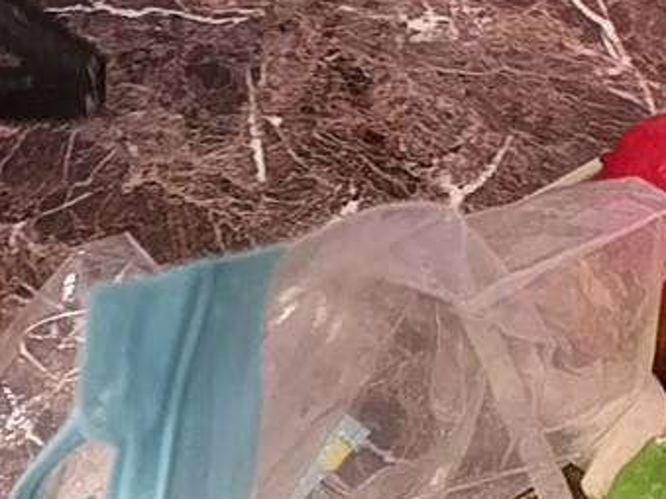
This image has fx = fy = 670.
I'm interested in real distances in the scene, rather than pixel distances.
distance between the spot at pixel column 142, row 203 and the spot at pixel column 515, row 166 - 224 mm
distance between the spot at pixel column 148, row 18 and the spot at pixel column 219, row 107 - 116 mm
distance between the spot at pixel column 283, row 124 and the spot at pixel column 279, row 6 - 98 mm
the spot at pixel column 148, row 18 depth estimate - 472 mm
far object the spot at pixel column 279, row 6 vs the spot at pixel column 515, row 166 - the spot at pixel column 279, row 6
depth of the spot at pixel column 592, row 93 - 357 mm
